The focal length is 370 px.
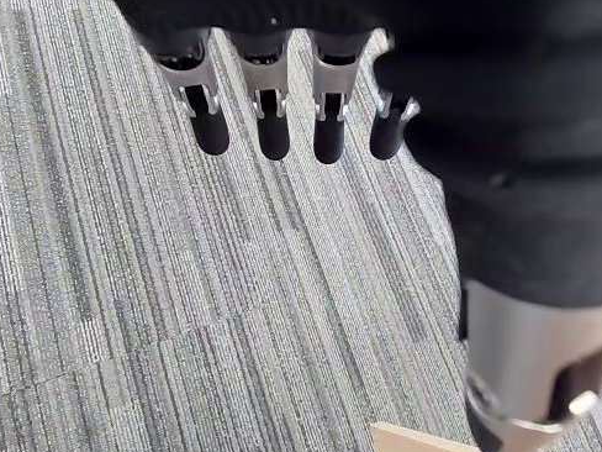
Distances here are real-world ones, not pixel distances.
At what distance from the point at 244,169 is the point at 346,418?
36.8 cm

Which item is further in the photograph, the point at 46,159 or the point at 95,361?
the point at 46,159

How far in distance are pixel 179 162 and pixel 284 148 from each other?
37.4 centimetres

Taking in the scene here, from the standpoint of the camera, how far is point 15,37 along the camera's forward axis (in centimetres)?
50.4

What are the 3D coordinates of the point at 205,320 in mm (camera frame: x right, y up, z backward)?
(-118, -118, -472)

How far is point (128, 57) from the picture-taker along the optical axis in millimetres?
547

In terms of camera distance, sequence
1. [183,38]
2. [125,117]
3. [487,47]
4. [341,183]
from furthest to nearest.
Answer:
1. [341,183]
2. [125,117]
3. [183,38]
4. [487,47]

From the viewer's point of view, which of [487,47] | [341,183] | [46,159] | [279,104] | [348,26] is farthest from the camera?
[341,183]

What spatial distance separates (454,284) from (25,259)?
594 mm

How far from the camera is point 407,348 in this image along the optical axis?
55.0 centimetres

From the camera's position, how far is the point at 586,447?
596 mm

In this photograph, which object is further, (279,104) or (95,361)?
(95,361)

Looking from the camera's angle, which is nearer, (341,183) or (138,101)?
(138,101)

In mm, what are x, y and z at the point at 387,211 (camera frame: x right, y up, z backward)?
(146, 24, -616)

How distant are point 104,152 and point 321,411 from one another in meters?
0.436

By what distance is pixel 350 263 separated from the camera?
0.563 metres

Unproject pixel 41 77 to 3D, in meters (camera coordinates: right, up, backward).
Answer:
(-0.336, 0.193, -0.500)

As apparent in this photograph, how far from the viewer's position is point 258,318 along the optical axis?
0.494m

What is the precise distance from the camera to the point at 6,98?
47.8 centimetres

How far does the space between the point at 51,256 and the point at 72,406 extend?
166 millimetres

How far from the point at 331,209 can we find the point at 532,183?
1.775 ft

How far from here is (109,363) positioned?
1.402 ft

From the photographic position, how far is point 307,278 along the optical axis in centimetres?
53.4
